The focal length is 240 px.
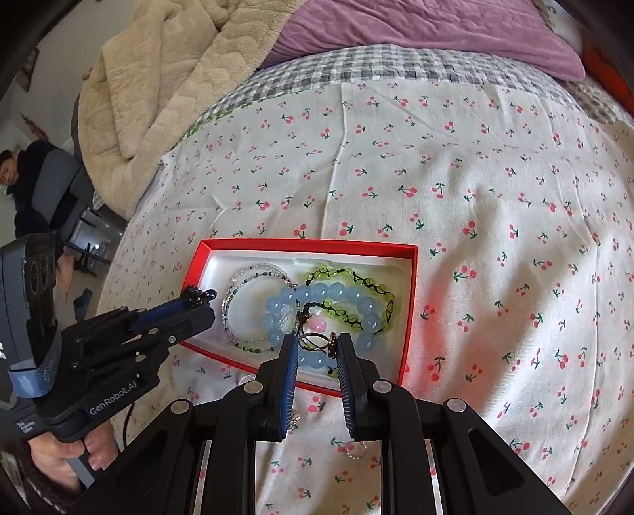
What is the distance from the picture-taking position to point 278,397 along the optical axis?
2.84 inches

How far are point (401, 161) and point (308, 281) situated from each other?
0.517 ft

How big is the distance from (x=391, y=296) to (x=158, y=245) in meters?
0.340

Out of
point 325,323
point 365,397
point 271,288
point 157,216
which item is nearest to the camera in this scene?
point 365,397

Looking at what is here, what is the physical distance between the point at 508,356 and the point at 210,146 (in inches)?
18.60

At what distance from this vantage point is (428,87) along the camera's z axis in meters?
0.213

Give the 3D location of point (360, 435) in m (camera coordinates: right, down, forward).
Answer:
(0.013, 0.047, 0.062)

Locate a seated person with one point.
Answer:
(27, 186)

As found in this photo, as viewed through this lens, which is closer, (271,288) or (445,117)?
(271,288)

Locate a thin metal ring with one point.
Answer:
(315, 341)

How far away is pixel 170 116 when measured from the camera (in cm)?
39.6

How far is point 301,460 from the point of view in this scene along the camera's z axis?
0.508 ft

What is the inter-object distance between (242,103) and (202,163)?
127mm

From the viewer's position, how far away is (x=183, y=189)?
328mm

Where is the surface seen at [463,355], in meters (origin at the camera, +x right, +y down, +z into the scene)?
(0.102, 0.054, 0.144)

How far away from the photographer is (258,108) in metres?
0.294

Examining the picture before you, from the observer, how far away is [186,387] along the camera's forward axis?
208 millimetres

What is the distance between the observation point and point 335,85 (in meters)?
0.250

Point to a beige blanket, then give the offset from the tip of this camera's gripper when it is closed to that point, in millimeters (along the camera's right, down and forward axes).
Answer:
(158, 99), offset (-450, -542, 306)

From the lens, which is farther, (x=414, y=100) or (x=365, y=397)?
(x=414, y=100)
